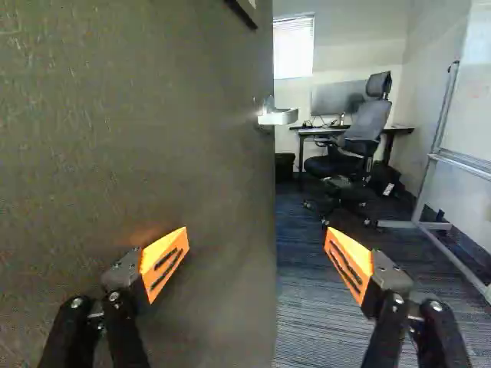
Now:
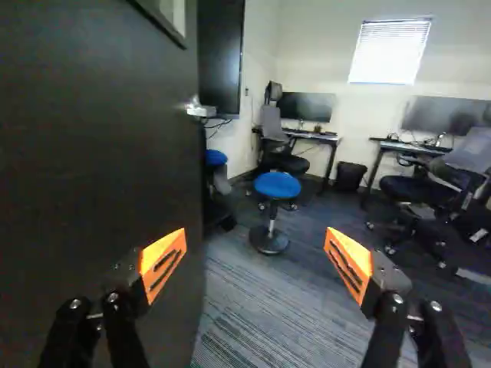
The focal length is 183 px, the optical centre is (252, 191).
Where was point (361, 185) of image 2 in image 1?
[294, 170]
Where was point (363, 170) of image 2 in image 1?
[292, 157]
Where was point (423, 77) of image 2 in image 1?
[318, 68]
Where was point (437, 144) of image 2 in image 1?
[341, 123]
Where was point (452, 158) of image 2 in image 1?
[351, 132]
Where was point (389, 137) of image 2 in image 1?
[304, 124]
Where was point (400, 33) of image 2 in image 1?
[291, 30]
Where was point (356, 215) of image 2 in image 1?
[294, 199]
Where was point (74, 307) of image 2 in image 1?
on the gripper
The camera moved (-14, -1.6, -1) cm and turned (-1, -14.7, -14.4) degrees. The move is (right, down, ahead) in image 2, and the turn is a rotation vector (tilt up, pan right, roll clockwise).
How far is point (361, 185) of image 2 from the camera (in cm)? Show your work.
In image 1: (294, 170)
Lens distortion: small
Without the rotation = (294, 170) rotated by (1, 14.7, 14.4) degrees = (352, 183)
Parallax in x = 352 - 361 = -9 px, too small to triangulate
Depth ≈ 273.9 cm
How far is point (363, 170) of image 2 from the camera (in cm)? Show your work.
In image 1: (292, 157)
Lens distortion: small
Without the rotation = (292, 157) rotated by (1, 14.7, 14.4) degrees = (354, 169)
Parallax in x = 354 - 363 = -9 px, too small to triangulate
Depth ≈ 253.9 cm
